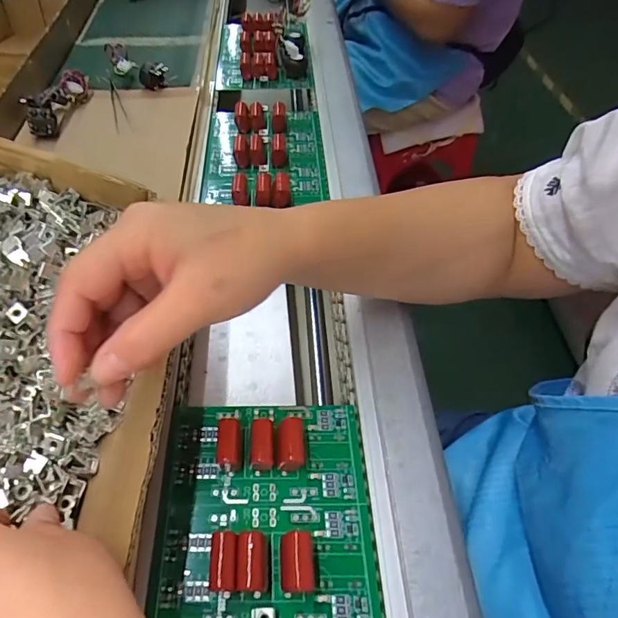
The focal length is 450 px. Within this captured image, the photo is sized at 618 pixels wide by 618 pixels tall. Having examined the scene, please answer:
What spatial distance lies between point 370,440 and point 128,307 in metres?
0.17

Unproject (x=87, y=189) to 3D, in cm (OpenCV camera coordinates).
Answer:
(-16.5, -8.9, 31.7)

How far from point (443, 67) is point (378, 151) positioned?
0.22 metres

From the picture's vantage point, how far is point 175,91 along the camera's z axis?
51.3 cm

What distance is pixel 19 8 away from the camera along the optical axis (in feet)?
2.71

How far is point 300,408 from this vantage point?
12.26 inches

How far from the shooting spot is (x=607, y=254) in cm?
27.0

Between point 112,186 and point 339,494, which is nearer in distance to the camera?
point 339,494

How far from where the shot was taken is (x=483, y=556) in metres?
0.37

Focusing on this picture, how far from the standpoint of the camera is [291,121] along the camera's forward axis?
1.670ft

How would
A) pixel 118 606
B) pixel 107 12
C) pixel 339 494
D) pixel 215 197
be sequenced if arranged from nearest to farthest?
1. pixel 118 606
2. pixel 339 494
3. pixel 215 197
4. pixel 107 12

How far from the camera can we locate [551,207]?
11.75 inches

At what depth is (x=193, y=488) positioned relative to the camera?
0.28 metres

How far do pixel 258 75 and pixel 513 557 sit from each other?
0.57 metres

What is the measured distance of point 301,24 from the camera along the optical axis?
0.64 metres

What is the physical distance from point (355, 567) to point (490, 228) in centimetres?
22.7

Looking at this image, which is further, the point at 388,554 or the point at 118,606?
the point at 388,554

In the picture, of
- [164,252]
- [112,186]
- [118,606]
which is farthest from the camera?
[112,186]

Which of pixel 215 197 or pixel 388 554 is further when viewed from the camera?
pixel 215 197

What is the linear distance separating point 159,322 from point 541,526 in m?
0.27

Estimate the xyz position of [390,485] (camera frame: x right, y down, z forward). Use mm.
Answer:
(47, 103, 279)

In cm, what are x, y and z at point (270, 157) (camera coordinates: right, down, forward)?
(-4.0, -15.3, 44.4)

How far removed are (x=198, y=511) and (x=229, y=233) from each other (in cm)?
17.1
